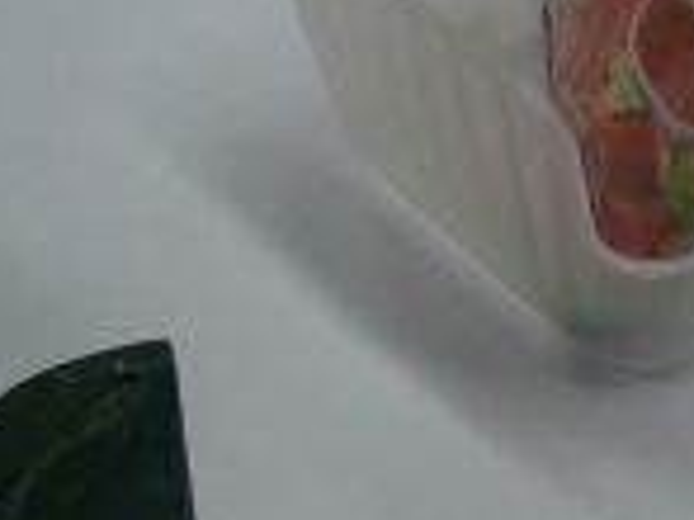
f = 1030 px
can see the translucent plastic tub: Yes
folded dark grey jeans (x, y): No folded dark grey jeans in view
